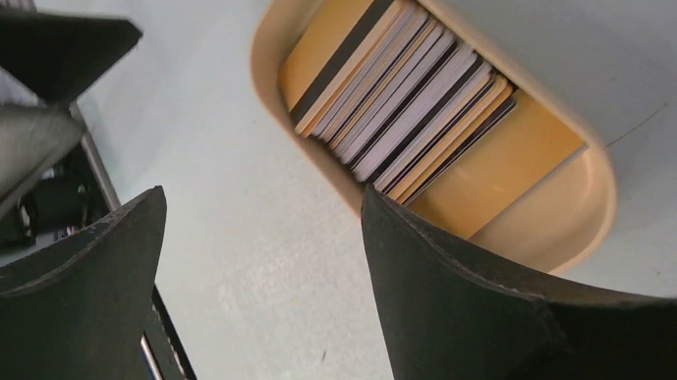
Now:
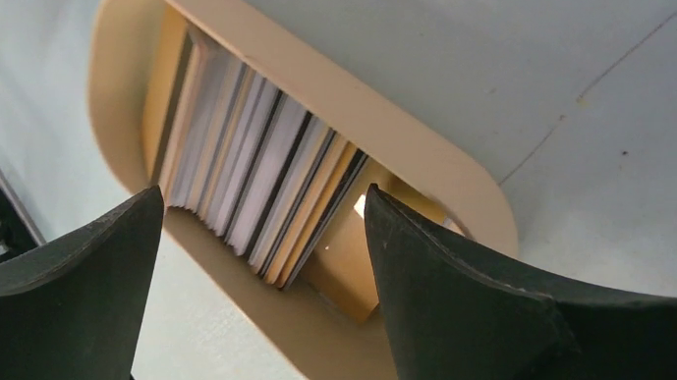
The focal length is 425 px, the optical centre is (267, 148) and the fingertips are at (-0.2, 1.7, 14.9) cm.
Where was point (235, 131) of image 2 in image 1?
[395, 76]
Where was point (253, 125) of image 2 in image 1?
[416, 72]
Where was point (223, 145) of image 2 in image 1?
[378, 88]
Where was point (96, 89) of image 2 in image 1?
[263, 28]
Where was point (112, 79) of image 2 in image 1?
[277, 22]
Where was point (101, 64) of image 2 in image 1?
[276, 7]
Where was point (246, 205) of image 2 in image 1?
[384, 137]
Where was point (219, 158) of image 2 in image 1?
[369, 99]
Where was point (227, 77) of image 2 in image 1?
[406, 29]
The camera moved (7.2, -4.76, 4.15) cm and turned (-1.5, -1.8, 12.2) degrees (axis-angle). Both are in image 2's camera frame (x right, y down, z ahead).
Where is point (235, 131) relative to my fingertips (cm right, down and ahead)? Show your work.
Match in image 1: (395, 76)
Lens distortion: small
Without the rotation = (395, 76) rotated by (1.5, 1.8, -12.2) degrees = (391, 37)
Disparity in x = 391 - 235 = 156 px
Pixels from centre = 391 - 267 = 124 px
Depth = (focal length × move right - pixels from centre × move ahead) / disparity = (425 × 7.2 - 124 × 4.15) / 156 = (3060 - 514.6) / 156 = 2545.4 / 156 = 16.3 cm
Right of the camera = (x - centre x) × depth / focal length = (235 - 267) × 16.3 / 425 = -1.2 cm
Down from the camera = (y - centre y) × depth / focal length = (131 - 148) × 16.3 / 425 = -0.7 cm
Offset = (right, down, depth) - fingertips = (-1.2, -0.7, 16.3) - (-0.2, 1.7, 14.9) = (-1.0, -2.4, 1.4) cm
Would the fingertips close on that exact spot? no
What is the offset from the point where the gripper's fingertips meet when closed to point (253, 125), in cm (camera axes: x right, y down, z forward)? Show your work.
Match in image 1: (416, 72)
Lens distortion: small
Without the rotation = (416, 72) rotated by (1.5, 1.8, -12.2) degrees = (411, 28)
Disparity in x = 411 - 253 = 158 px
Pixels from centre = 411 - 267 = 144 px
Depth = (focal length × move right - pixels from centre × move ahead) / disparity = (425 × 7.2 - 144 × 4.15) / 158 = (3060 - 597.6) / 158 = 2462.4 / 158 = 15.6 cm
Right of the camera = (x - centre x) × depth / focal length = (253 - 267) × 15.6 / 425 = -0.5 cm
Down from the camera = (y - centre y) × depth / focal length = (125 - 148) × 15.6 / 425 = -0.8 cm
Offset = (right, down, depth) - fingertips = (-0.5, -0.8, 15.6) - (-0.2, 1.7, 14.9) = (-0.3, -2.5, 0.7) cm
Would the fingertips close on that exact spot? no
